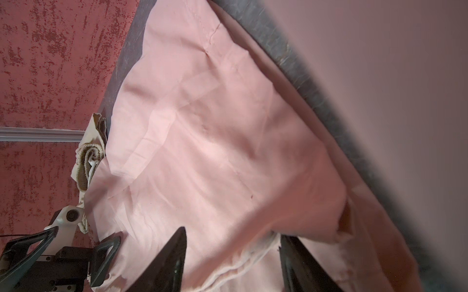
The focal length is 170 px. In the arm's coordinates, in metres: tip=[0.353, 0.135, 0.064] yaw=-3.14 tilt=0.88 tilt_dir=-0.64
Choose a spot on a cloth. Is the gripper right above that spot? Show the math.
Cloth: pixel (217, 163)
Going straight down, the gripper lands at: (269, 211)
Gap right in the picture ~ -0.050 m
Gap up in the picture ~ 0.032 m
Picture right, in the arm's axes = (cos(yaw), sin(yaw)) = (cos(-3.14), sin(-3.14)) = (-1.000, -0.002)
Picture up, in the arm's axes = (-sin(yaw), cos(yaw)) = (0.002, -1.000)
Move = gap right * picture right + gap up * picture up = -0.050 * (-1.000, -0.002) + 0.032 * (0.002, -1.000) = (0.050, -0.032) m
Target = tip + move = (0.353, 0.135) + (0.050, -0.032) = (0.403, 0.103) m
Length of the move = sqrt(0.050**2 + (-0.032)**2) = 0.059 m
Lined up (within 0.02 m)? 0.059 >= 0.02, so no
